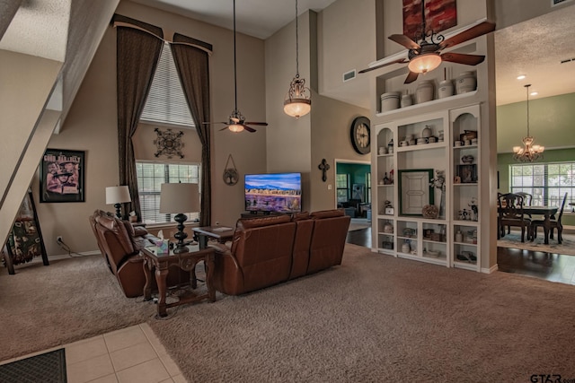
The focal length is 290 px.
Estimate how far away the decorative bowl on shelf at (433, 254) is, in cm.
494.9
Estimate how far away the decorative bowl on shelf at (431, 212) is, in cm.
486.7
